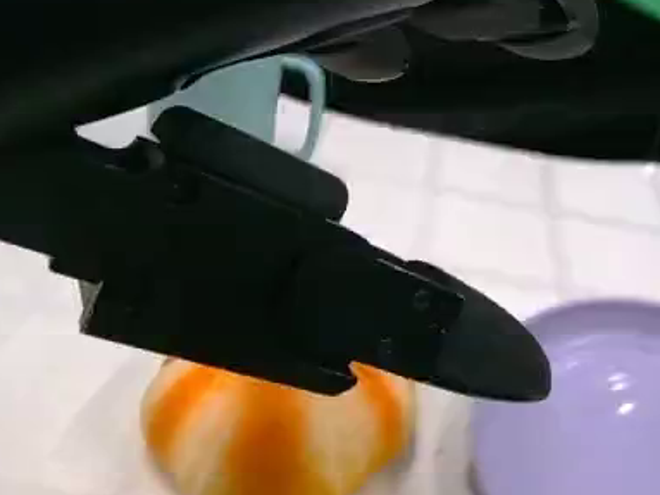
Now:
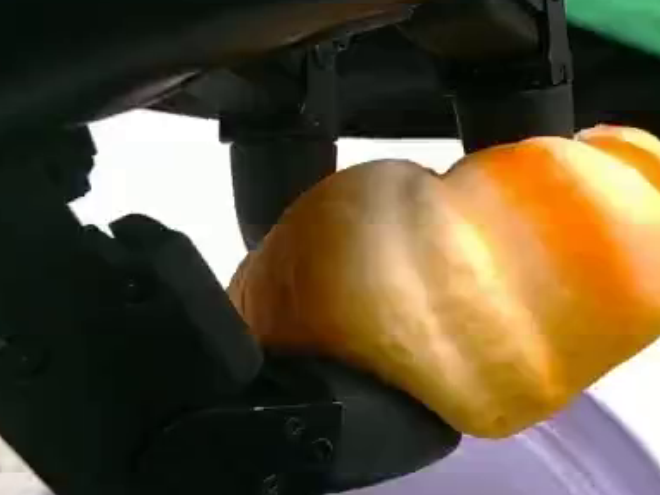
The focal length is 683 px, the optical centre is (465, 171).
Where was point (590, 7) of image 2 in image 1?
out of view
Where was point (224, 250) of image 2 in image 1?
[512, 253]
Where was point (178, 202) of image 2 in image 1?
[470, 214]
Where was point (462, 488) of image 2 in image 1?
out of view
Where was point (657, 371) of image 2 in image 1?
out of view
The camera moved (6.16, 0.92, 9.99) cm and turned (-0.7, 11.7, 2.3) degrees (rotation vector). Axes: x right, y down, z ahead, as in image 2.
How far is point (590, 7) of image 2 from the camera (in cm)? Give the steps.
In image 1: out of view, so can't triangulate
Depth ≈ 71.7 cm
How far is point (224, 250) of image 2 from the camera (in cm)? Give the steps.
In image 1: (512, 253)
Lens distortion: small
With the camera's turn undone = (512, 253) rotated by (0.7, -11.7, -2.3) degrees = (375, 246)
Shift in x = 375 - 224 = 151 px
Pixels from centre = 375 - 465 = -90 px
Depth = (focal length × move right - pixels from centre × move ahead) / shift = (683 × 6.16 - (-90) × 9.99) / 151 = (4207.28 - (-899.1)) / 151 = 5106.38 / 151 = 33.8 cm
